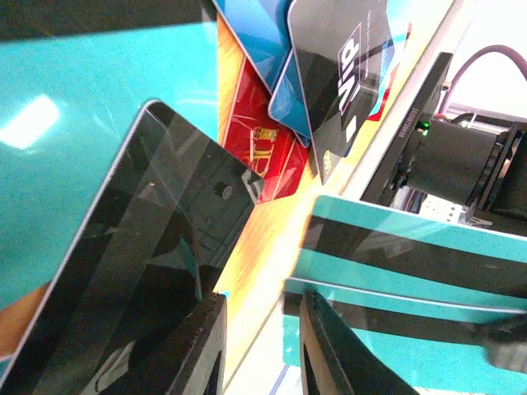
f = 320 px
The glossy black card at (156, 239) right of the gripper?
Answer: nope
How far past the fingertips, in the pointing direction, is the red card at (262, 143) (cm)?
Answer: 1.7 cm
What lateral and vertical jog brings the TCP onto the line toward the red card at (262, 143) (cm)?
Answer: left by 0.1 cm and up by 4.6 cm
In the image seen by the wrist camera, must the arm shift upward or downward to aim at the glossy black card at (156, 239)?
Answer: up
